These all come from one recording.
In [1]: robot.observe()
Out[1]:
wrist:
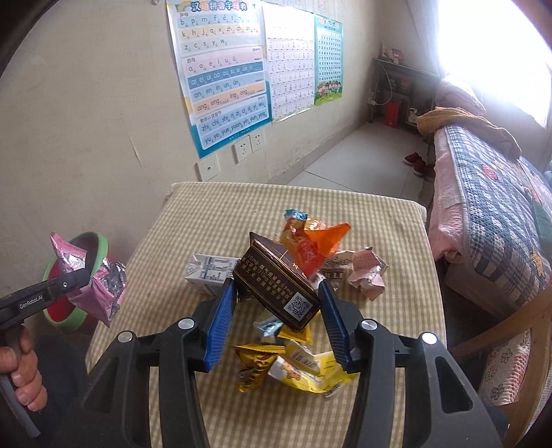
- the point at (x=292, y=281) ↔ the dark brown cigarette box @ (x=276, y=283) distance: 0.8 centimetres.
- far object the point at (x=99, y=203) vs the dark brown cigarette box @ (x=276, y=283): The point at (x=99, y=203).
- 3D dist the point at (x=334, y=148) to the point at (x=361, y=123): 66.9 centimetres.
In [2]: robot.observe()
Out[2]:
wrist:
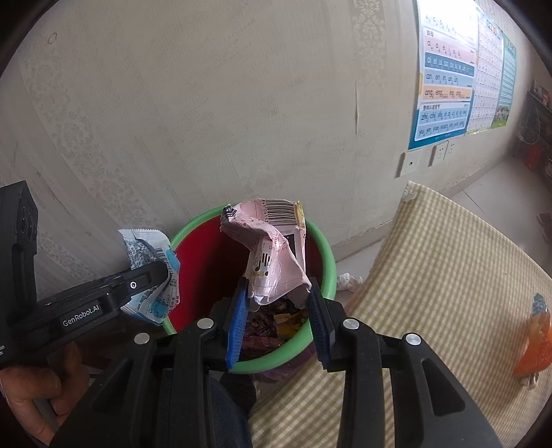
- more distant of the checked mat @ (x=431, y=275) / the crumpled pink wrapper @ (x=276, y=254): The checked mat.
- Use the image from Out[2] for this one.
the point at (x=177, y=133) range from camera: 27.4 centimetres.
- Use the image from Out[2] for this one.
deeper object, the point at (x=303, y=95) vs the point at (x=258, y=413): The point at (x=303, y=95).
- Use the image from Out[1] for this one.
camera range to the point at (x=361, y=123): 177.9 centimetres.
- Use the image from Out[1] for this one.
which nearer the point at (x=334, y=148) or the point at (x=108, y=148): The point at (x=108, y=148).
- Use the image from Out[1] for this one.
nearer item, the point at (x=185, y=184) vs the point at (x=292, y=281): The point at (x=292, y=281).
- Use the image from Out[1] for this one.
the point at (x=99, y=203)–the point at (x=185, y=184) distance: 28.1 centimetres.
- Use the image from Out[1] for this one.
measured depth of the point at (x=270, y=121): 85.7 centimetres.
